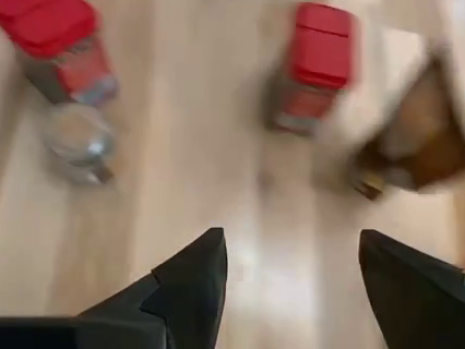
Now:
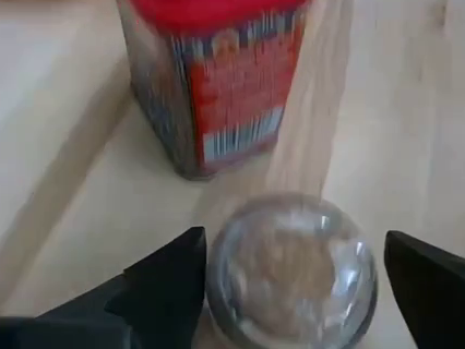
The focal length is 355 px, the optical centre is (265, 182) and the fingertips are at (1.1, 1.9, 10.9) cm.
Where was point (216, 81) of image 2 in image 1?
[69, 70]
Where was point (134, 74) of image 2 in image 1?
[25, 66]
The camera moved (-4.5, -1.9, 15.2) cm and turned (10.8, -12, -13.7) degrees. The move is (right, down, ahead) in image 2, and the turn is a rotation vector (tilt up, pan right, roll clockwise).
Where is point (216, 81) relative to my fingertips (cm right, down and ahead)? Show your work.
Match in image 1: (69, 70)
Lens distortion: small
Corrected for the turn = (69, 70) rotated by (-10.8, 12, 13.7) degrees = (183, 116)
Shift in y = 116 - 81 = 35 px
Pixels from centre = 116 - 182 = -66 px
Depth = (focal length * move down - pixels from centre * move ahead) / shift = (355 * (-1.9) - (-66) * 15.2) / 35 = (-674.5 - (-1003.2)) / 35 = 328.7 / 35 = 9.4 cm
Right of the camera = (x - centre x) * depth / focal length = (216 - 265) * 9.4 / 355 = -1.3 cm
Down from the camera = (y - centre y) * depth / focal length = (81 - 182) * 9.4 / 355 = -2.7 cm
From the fingertips = (right, down, depth) - fingertips = (-1.3, -2.7, 9.4) - (1.1, 1.9, 10.9) = (-2.4, -4.6, -1.5) cm
Between the fingers? no
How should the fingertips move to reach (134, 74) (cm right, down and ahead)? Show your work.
Match in image 1: (25, 66)
Lens distortion: small
Corrected for the turn = (25, 66) rotated by (-10.8, 12, 13.7) degrees = (150, 107)
Shift in y = 107 - 74 = 33 px
Pixels from centre = 107 - 182 = -75 px
Depth = (focal length * move down - pixels from centre * move ahead) / shift = (355 * (-1.9) - (-75) * 15.2) / 33 = (-674.5 - (-1140)) / 33 = 465.5 / 33 = 14.1 cm
Right of the camera = (x - centre x) * depth / focal length = (134 - 265) * 14.1 / 355 = -5.2 cm
Down from the camera = (y - centre y) * depth / focal length = (74 - 182) * 14.1 / 355 = -4.3 cm
From the fingertips = (right, down, depth) - fingertips = (-5.2, -4.3, 14.1) - (1.1, 1.9, 10.9) = (-6.3, -6.2, 3.2) cm
Between the fingers? no
